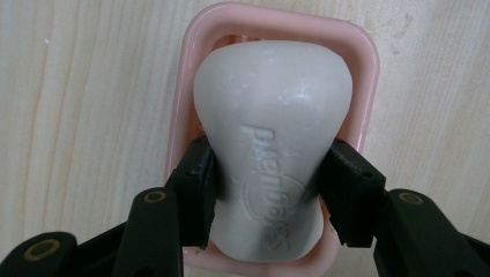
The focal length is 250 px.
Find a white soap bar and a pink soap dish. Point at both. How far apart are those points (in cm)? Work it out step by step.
White soap bar: pixel (273, 85), depth ≈ 7.1 cm
Pink soap dish: pixel (230, 23), depth ≈ 11.0 cm
Difference across the image ≈ 3.8 cm
Depth difference = 11.0 − 7.1 = 3.9 cm
Total distance = √(difference across the image² + depth difference²) = √(3.8² + 3.9²) = 5.4 cm
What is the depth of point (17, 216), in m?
0.155
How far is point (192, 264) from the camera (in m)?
0.120
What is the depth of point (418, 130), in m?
0.140
